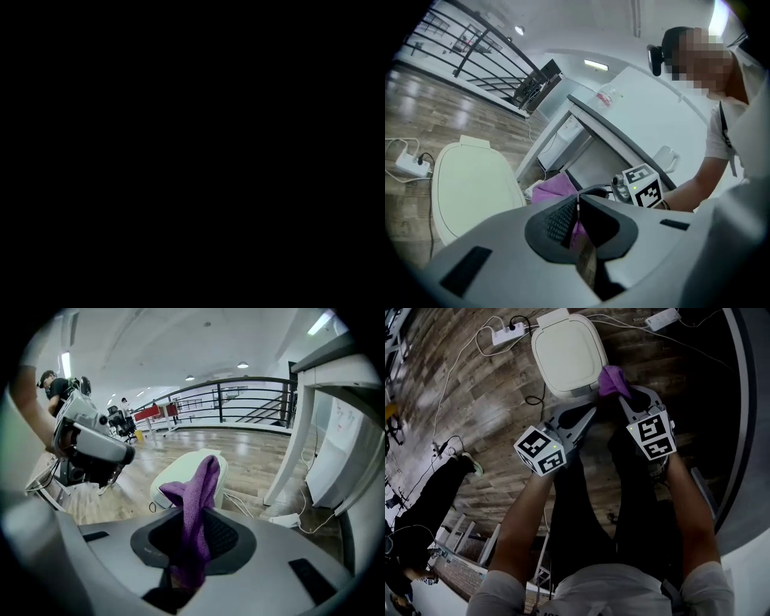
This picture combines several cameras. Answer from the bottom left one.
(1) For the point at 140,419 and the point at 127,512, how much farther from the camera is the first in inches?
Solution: 59.7 inches
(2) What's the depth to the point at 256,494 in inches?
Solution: 23.0 inches
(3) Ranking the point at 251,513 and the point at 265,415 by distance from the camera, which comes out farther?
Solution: The point at 265,415
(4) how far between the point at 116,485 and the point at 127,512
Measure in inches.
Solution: 21.5 inches
